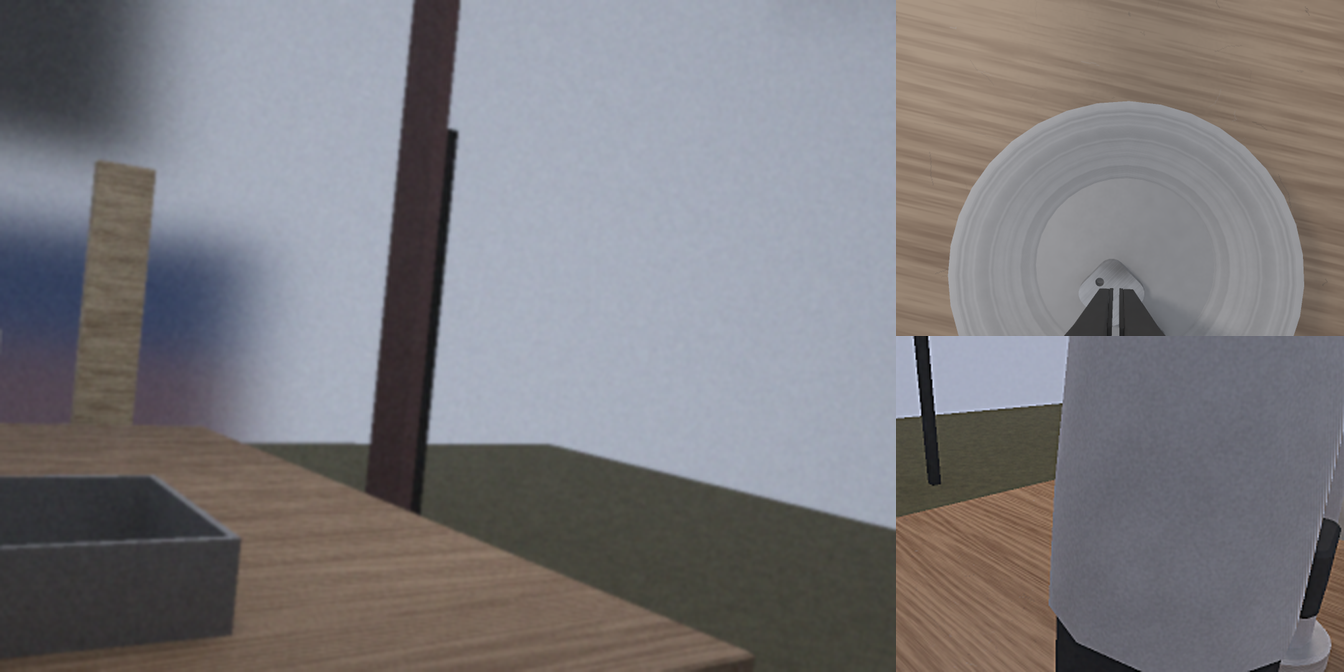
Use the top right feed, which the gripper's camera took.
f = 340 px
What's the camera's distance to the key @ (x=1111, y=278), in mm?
roughly 154 millimeters
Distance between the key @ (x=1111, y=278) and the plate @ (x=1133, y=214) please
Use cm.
roughly 3.1 centimeters
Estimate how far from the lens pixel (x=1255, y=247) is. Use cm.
roughly 14.6 centimeters
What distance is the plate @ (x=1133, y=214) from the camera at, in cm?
roughly 15.6 centimeters
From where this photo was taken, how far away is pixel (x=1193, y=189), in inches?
roughly 6.0 inches
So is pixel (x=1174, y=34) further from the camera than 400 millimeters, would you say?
no
